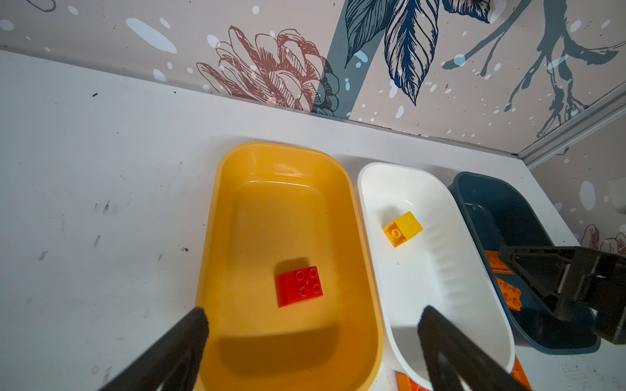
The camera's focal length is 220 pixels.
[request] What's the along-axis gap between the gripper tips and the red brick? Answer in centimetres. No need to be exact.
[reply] 11
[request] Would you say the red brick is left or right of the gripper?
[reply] left
